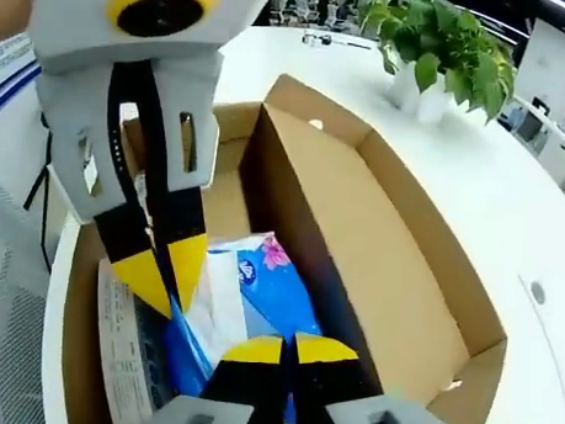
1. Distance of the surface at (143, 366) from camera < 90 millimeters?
No.
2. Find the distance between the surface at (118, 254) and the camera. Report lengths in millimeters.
The distance between the lens and the surface at (118, 254) is 96 millimeters.
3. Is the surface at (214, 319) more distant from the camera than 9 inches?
No.
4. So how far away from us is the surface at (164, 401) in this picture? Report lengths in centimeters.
In this image, the depth of the surface at (164, 401) is roughly 11.0 centimeters.
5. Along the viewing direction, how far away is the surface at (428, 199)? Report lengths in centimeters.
The surface at (428, 199) appears at a camera distance of 24.0 centimeters.
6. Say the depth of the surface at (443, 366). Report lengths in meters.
From where the picture was taken, the surface at (443, 366) is about 0.127 meters away.
